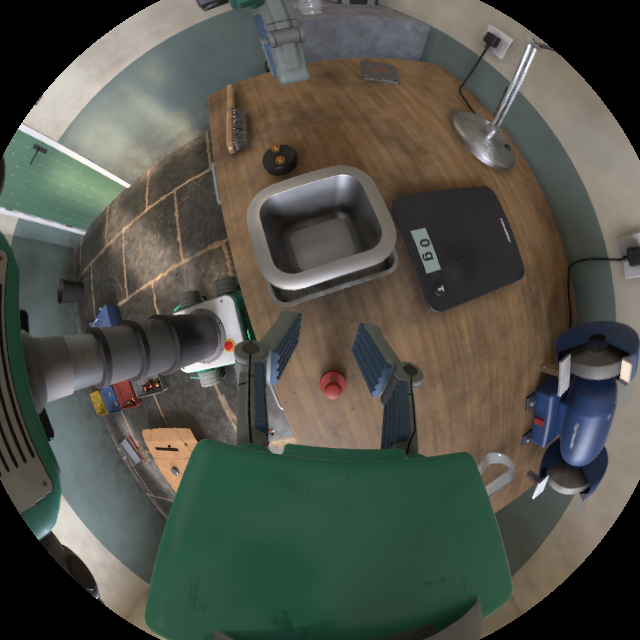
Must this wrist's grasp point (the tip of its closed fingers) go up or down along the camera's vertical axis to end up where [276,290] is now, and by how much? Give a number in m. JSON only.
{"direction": "up", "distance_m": 0.049}

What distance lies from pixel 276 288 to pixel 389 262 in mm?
146

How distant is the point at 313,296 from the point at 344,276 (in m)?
0.060

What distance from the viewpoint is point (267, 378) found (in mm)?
100

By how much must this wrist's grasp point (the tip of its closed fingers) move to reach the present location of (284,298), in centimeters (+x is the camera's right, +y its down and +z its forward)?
(-5.1, -4.1, 15.2)

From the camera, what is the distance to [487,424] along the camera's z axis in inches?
10.71

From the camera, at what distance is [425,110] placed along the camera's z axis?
25.3 cm

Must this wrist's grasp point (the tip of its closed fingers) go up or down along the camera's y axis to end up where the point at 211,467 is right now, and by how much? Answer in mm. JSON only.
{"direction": "down", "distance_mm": 16}

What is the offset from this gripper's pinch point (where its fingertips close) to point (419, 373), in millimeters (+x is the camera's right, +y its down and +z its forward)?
(42, 12, -34)

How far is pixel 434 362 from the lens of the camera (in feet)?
0.900

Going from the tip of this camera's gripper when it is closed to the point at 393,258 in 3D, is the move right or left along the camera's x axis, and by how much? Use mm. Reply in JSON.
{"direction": "right", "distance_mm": 82}

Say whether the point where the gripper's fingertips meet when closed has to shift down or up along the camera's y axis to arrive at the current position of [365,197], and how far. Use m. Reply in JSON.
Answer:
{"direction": "up", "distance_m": 0.139}

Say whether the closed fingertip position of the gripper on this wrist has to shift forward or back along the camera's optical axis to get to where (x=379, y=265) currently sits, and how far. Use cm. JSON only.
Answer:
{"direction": "forward", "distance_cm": 14.5}

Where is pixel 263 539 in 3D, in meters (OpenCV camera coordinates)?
(-0.009, 0.036, 0.021)

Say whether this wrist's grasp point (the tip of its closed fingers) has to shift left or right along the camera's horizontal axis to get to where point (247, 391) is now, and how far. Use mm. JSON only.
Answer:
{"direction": "left", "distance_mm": 30}

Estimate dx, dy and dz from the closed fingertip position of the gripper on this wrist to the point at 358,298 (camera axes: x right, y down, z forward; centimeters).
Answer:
(4.5, -4.1, 15.1)

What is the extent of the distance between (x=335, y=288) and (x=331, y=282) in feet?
0.131

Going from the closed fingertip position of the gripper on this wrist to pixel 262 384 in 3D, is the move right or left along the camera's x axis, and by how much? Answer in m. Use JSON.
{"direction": "left", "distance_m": 0.026}

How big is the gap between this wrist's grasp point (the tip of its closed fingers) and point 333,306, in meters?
0.156

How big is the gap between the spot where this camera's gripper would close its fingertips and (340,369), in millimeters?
166
